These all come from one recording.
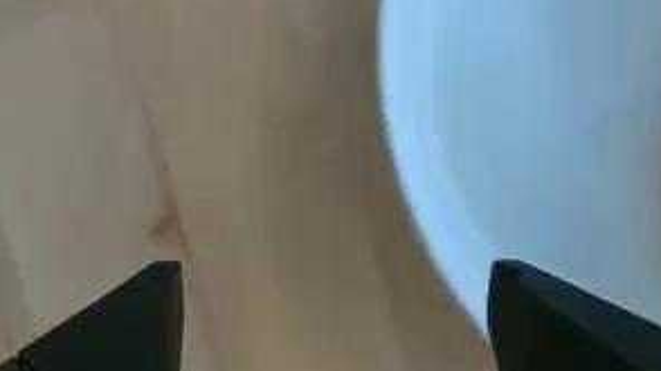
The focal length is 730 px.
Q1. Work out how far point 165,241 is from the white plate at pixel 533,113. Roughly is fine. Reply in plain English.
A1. Around 10 cm, point to point.

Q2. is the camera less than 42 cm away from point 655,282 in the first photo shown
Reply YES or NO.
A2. YES

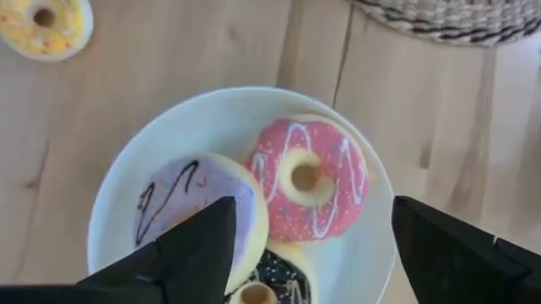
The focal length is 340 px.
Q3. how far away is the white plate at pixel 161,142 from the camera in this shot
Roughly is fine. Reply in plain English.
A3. That's 21 cm.

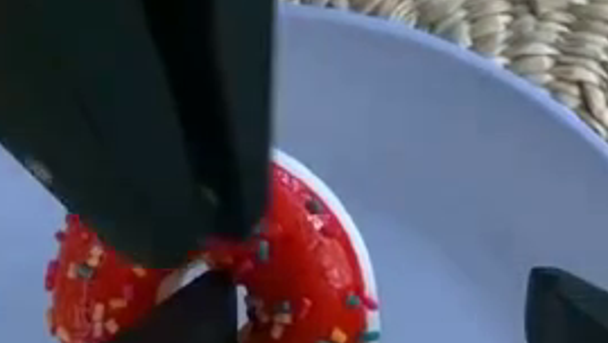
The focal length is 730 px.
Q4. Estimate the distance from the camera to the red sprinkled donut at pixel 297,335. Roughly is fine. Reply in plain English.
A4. The camera is 10 cm from the red sprinkled donut at pixel 297,335.

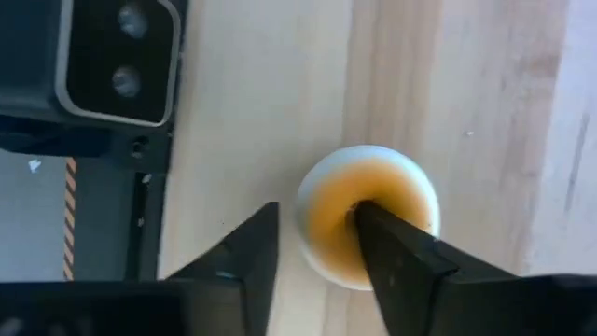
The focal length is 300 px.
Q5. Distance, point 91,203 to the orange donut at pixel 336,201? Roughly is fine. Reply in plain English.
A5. The distance is about 10 cm.

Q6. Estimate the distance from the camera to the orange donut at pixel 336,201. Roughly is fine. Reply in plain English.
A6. About 9 cm from the camera.

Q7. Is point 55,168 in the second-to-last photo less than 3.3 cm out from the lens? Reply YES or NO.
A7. NO

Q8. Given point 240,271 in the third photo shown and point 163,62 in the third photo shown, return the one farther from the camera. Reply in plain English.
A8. Point 240,271 in the third photo shown, I'd say.

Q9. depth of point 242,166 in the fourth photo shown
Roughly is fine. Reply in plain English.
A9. It's about 12 cm away.

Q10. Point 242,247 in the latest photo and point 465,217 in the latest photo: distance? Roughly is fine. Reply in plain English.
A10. ~8 cm

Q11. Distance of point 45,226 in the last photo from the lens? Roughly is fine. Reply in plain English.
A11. I'd estimate 13 cm.

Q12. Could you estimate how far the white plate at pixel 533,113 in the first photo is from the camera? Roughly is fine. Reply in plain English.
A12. Approximately 18 cm.

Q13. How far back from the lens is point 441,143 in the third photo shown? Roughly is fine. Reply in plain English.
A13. Estimated at 16 cm.

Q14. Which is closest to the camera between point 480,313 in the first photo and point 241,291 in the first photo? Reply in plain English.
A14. It's point 480,313 in the first photo.

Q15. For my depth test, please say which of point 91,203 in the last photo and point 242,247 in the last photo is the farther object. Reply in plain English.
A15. Point 91,203 in the last photo is the more distant one.

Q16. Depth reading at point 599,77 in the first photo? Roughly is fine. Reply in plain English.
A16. Close to 18 cm.

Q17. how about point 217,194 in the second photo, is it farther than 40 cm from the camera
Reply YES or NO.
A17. NO

